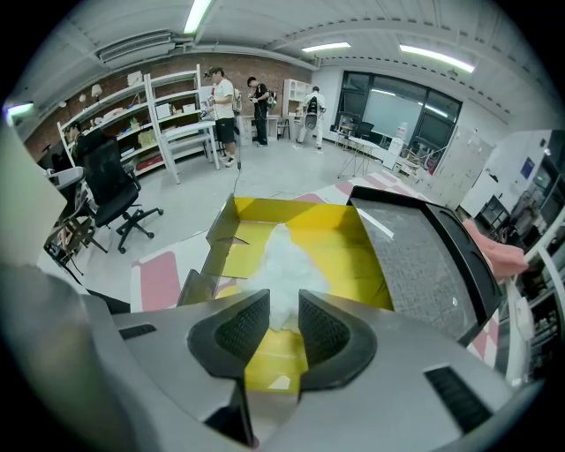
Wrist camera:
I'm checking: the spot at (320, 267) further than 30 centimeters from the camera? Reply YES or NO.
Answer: NO
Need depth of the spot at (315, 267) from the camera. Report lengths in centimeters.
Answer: about 16.6 centimeters
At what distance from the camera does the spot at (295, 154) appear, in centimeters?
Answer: about 280.3 centimeters
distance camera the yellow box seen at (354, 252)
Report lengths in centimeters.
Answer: about 18.4 centimeters
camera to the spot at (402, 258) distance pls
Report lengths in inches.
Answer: about 4.3 inches
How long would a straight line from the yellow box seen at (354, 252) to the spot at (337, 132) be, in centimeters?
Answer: about 479.3 centimeters
